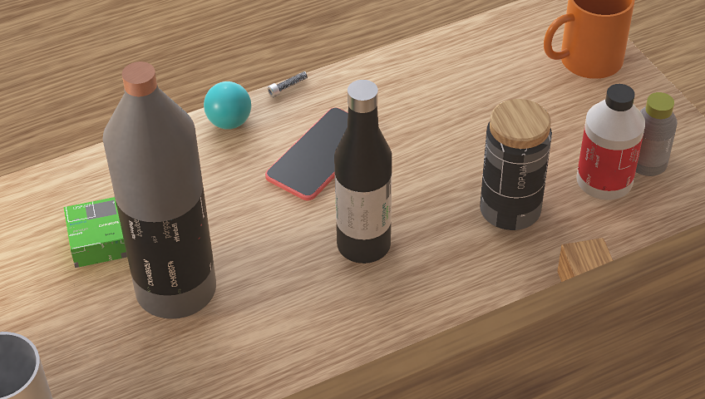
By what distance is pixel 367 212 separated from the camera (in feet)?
4.610

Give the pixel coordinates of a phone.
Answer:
[310,158]

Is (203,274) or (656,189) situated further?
(656,189)

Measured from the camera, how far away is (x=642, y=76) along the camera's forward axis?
5.463 feet

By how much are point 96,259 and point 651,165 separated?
2.089ft

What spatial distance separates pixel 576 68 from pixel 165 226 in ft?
2.001

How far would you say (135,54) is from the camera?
2996 mm

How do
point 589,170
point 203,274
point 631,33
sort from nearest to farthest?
point 203,274, point 589,170, point 631,33

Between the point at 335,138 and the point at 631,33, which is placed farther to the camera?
the point at 631,33

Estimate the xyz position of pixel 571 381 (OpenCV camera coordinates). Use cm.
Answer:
(15.3, 12.7, 93.5)

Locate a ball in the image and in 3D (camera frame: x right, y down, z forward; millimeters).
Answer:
(227, 105), at (-147, -111, 1569)

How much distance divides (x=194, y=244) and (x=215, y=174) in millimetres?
222

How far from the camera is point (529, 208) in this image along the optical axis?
1468 mm

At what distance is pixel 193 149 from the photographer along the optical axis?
1.275 meters

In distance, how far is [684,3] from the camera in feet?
10.148

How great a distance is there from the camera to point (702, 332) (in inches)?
38.50

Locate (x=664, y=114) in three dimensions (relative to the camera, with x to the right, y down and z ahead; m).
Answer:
(0.347, -0.095, 1.488)

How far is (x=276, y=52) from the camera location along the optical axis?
2.994m

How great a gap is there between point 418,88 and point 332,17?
1452mm
